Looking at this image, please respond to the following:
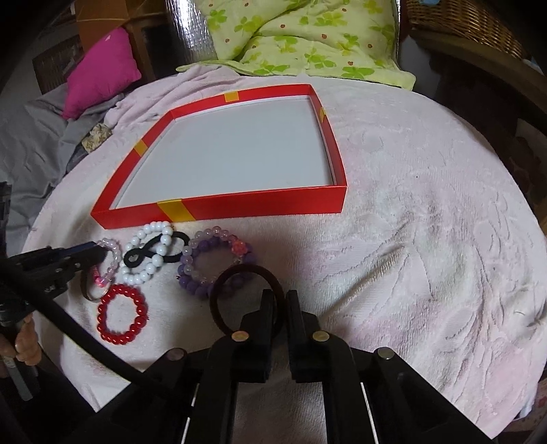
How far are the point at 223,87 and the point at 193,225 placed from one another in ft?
1.596

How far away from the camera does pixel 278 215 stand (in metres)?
0.169

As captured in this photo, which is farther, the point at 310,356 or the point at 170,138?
the point at 170,138

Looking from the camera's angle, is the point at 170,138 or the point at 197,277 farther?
the point at 170,138

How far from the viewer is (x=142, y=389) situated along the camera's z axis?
4.1cm

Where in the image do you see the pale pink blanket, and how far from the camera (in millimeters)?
(410, 239), 144 millimeters

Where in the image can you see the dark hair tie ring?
[239,273]

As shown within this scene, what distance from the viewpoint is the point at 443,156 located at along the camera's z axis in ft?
0.693

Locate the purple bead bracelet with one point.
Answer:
(211, 263)

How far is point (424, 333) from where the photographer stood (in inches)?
4.14

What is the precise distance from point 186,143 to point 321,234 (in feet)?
0.767

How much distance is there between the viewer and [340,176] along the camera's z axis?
159 millimetres

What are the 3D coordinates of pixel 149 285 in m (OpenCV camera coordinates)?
(-0.106, 0.037, 0.148)

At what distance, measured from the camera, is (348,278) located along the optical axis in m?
0.135

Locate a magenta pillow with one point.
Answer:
(99, 74)

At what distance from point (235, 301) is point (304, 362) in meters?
0.079

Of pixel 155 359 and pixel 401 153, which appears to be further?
pixel 401 153

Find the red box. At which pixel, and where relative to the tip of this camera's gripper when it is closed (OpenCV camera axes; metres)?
[218,204], offset (-0.047, -0.065, 0.029)

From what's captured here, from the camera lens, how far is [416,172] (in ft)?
0.633

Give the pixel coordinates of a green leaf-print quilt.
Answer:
[307, 41]

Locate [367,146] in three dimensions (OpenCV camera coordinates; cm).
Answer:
(10.9, -11.5, 21.9)

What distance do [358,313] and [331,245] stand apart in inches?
2.14

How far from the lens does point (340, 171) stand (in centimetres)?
16.0
